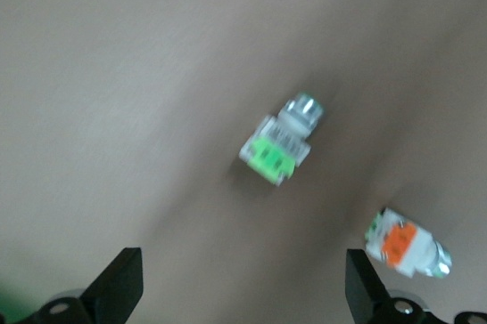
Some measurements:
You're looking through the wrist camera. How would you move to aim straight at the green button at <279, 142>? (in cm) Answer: 1.9 cm to the right, 4.3 cm up
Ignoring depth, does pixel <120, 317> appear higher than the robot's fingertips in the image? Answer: no
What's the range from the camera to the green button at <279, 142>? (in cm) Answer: 24.9 cm
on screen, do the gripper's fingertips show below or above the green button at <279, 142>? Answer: below
